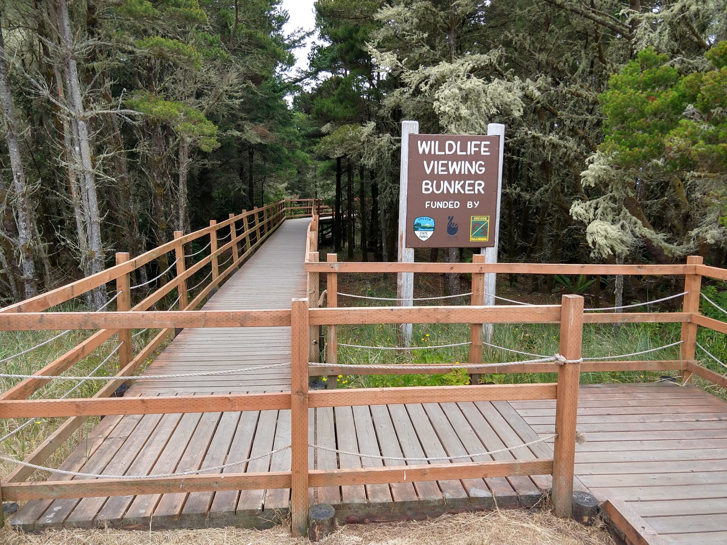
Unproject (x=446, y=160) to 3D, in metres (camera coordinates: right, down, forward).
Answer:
(0.96, -1.30, 6.11)

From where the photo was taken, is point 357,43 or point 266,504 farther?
point 357,43

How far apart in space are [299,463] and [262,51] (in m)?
17.9

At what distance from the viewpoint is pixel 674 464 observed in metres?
3.47

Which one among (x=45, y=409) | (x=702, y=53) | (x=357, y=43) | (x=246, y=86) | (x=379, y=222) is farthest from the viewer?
(x=379, y=222)

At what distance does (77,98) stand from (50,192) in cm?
779

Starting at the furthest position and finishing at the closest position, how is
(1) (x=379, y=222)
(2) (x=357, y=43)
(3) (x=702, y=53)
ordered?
(1) (x=379, y=222)
(2) (x=357, y=43)
(3) (x=702, y=53)

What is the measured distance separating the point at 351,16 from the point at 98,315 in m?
13.3

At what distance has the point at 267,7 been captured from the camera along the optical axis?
1824 cm

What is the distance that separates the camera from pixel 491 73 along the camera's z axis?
11.6 metres

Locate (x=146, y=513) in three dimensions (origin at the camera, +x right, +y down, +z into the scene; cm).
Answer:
(-118, 130, 286)

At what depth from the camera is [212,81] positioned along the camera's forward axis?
14.7 meters

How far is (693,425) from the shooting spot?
4.10 metres

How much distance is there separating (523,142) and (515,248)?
5.77 m

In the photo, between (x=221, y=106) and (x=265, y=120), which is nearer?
(x=221, y=106)

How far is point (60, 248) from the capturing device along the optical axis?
17416 millimetres

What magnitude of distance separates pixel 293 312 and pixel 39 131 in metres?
17.6

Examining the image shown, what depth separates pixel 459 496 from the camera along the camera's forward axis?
304 centimetres

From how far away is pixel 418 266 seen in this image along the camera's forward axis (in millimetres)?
5134

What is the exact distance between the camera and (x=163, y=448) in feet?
11.7

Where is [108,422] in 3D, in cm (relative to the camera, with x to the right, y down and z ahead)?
(-192, 113, 397)

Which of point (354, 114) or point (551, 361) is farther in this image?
point (354, 114)

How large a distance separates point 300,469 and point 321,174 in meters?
26.4
